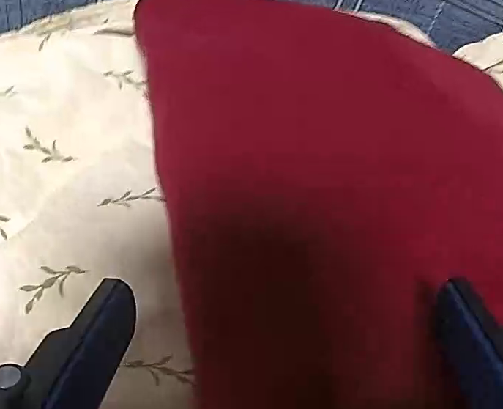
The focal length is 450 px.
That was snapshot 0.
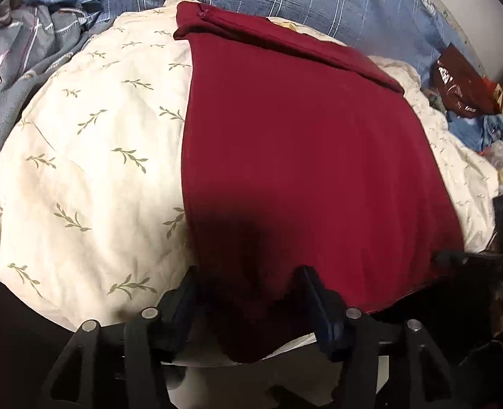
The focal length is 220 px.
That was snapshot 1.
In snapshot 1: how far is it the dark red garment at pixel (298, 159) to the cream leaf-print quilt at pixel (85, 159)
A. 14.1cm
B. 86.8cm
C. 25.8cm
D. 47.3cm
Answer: A. 14.1cm
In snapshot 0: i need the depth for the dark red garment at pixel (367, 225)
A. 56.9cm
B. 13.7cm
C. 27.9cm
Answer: B. 13.7cm
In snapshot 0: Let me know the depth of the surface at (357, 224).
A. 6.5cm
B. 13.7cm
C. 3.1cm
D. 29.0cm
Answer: B. 13.7cm
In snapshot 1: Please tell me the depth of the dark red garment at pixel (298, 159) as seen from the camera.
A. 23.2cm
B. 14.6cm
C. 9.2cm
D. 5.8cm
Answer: B. 14.6cm
